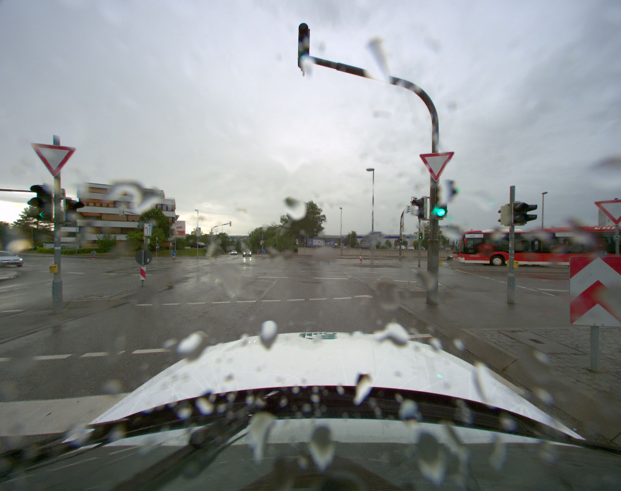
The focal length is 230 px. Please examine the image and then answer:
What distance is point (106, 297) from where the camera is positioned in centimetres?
672

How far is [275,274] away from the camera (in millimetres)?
13398

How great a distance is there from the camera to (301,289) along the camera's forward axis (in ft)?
27.5

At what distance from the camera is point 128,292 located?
8.33 metres

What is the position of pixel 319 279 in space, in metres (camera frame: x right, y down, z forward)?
(0.21, 1.61, 10.73)

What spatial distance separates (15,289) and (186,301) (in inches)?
359

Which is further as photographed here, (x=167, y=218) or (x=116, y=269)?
(x=167, y=218)

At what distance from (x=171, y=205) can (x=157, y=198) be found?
349 cm

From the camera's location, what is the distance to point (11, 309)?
6.26 metres

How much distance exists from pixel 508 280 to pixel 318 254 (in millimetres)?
40476

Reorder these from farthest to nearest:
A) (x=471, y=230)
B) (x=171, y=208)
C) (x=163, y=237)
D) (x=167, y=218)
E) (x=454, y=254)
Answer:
1. (x=171, y=208)
2. (x=167, y=218)
3. (x=163, y=237)
4. (x=454, y=254)
5. (x=471, y=230)

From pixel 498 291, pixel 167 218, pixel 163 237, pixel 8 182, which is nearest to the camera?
pixel 8 182

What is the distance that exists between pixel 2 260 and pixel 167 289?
2495 centimetres

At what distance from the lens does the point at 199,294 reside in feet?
24.8

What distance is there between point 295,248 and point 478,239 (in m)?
37.8

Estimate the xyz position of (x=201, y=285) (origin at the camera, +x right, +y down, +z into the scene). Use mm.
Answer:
(-4659, 1683, 9531)

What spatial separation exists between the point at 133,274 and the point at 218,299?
4.01 m

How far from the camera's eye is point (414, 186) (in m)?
6.34

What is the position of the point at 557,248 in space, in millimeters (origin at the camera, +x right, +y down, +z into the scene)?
(19898, 360, 19034)

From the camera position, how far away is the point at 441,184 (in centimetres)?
589

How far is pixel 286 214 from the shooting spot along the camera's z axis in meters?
57.6

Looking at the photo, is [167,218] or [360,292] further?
[167,218]
